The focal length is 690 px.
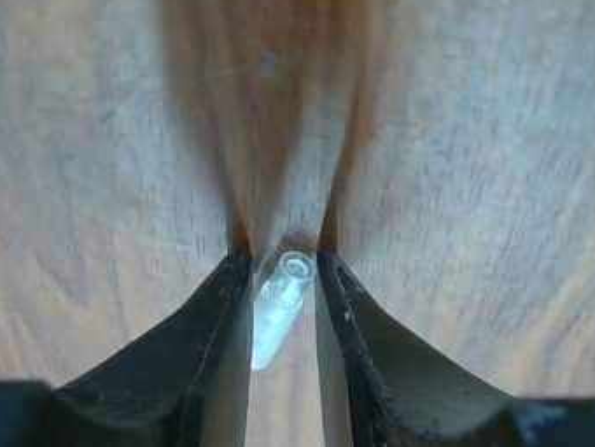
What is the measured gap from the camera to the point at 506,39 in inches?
4.34

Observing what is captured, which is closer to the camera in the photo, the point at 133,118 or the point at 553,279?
the point at 133,118

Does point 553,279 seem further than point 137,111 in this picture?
Yes

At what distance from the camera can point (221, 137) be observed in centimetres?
12.7

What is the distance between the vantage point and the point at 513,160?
12.8 cm

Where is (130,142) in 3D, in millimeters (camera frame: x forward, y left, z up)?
(130, 32, 15)

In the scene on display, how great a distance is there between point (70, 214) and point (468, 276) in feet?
0.28

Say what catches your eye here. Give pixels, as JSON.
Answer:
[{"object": "small clear pen cap", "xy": [279, 307]}]

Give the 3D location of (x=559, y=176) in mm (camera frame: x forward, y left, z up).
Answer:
(130, -49, 9)

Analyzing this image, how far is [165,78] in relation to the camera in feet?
0.39

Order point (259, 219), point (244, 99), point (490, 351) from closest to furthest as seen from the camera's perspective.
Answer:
point (244, 99) < point (259, 219) < point (490, 351)

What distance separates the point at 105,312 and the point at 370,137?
8.2cm

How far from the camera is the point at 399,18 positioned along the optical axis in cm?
10.9

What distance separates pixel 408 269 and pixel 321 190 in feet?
0.10

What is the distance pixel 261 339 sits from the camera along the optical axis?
6.49 inches

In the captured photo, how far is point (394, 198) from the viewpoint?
0.14 m

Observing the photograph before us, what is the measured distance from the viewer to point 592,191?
13.2 cm

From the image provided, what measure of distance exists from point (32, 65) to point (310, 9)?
0.05 metres
